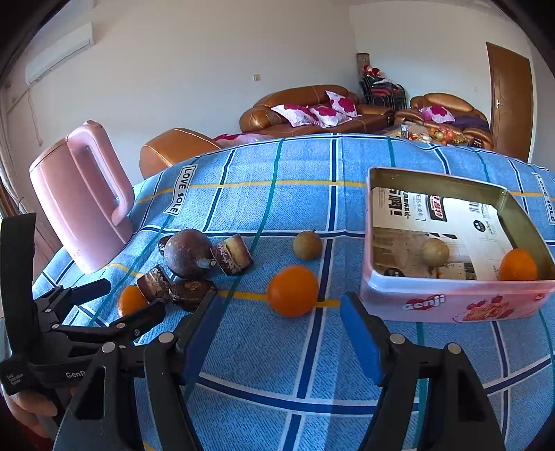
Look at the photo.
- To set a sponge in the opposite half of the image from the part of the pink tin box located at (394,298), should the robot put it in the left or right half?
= left
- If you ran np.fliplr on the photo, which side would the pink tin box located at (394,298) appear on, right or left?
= left
